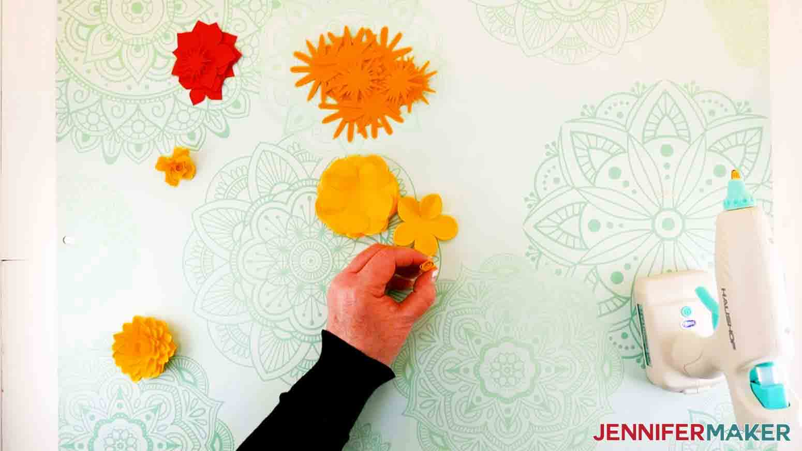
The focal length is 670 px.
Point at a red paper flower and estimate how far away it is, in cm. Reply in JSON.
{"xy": [205, 61], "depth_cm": 65.1}
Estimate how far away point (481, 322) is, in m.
0.640
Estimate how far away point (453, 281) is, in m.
0.640
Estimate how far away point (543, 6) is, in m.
0.640
